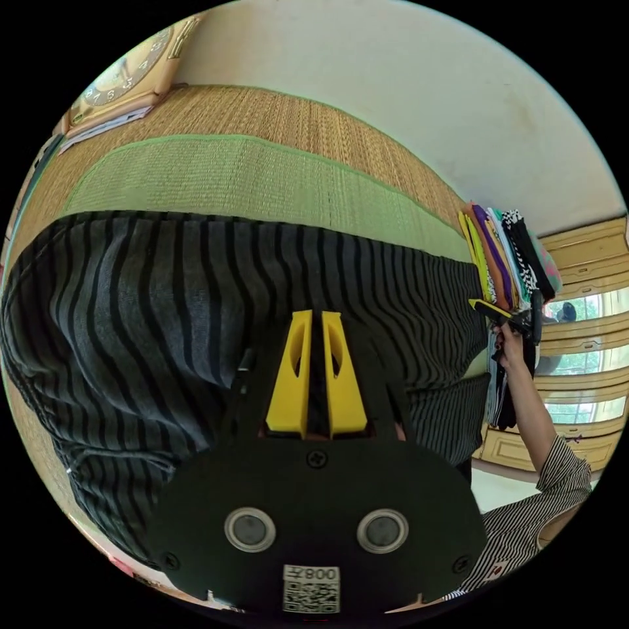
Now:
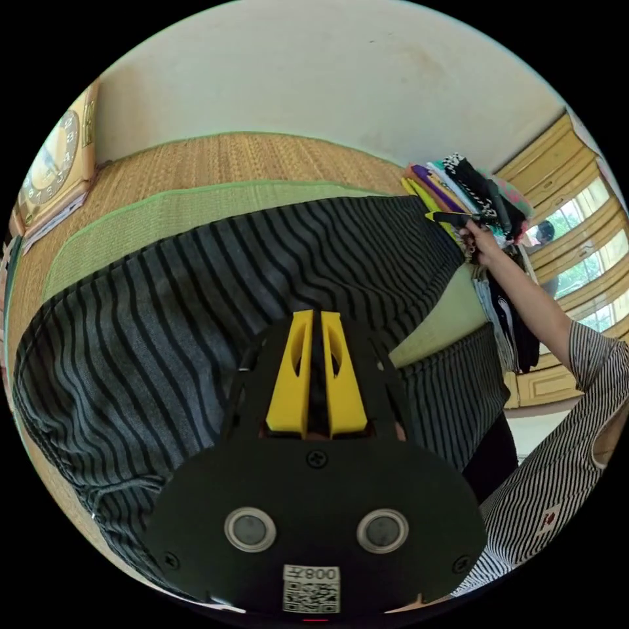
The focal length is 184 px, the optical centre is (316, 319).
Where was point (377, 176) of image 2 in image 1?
[441, 201]
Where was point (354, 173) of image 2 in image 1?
[424, 192]
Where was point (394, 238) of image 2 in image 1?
[443, 269]
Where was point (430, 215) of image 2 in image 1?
[473, 257]
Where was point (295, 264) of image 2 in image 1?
[367, 266]
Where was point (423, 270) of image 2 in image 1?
[456, 308]
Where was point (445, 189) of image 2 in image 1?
[496, 239]
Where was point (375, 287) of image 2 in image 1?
[420, 311]
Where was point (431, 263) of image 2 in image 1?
[463, 304]
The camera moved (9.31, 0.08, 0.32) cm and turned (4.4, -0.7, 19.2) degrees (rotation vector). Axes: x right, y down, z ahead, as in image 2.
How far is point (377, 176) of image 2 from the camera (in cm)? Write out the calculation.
Match in image 1: (441, 201)
Lens distortion: too large to triangulate
Depth ≈ 57.8 cm
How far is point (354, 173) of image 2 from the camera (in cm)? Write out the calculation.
Match in image 1: (424, 192)
Lens distortion: too large to triangulate
Depth ≈ 51.8 cm
